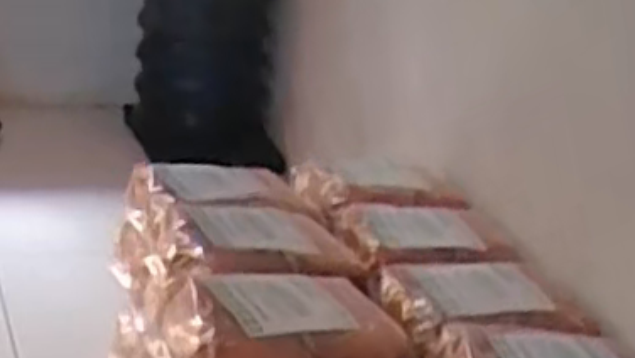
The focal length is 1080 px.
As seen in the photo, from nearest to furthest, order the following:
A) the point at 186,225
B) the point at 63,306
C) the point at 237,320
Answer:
the point at 237,320
the point at 186,225
the point at 63,306

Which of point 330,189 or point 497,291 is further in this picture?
point 330,189

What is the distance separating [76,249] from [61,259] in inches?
1.33

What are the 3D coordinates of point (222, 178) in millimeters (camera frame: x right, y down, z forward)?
(-103, -1, 1173)

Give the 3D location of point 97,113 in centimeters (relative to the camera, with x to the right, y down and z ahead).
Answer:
(-49.9, -14.7, 245.6)

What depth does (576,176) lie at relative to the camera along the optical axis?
115.5 cm

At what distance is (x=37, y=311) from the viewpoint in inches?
68.84

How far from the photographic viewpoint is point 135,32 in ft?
7.358

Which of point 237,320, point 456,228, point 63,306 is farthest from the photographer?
point 63,306

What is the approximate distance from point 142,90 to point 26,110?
1.178 feet

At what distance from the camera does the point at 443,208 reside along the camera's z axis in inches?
43.83

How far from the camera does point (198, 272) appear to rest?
911mm

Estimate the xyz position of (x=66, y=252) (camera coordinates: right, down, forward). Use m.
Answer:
(-0.394, 0.116, 1.697)

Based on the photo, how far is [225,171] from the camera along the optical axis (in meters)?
1.179

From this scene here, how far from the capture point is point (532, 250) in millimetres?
1159

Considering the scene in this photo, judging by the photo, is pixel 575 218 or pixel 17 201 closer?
pixel 575 218

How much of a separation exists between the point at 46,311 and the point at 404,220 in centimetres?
84.6

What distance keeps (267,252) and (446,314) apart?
16.9cm

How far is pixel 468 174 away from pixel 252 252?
37.4 cm

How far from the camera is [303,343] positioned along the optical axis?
2.691ft

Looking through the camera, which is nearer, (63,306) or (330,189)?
(330,189)

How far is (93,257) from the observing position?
5.541 ft

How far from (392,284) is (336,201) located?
208 mm
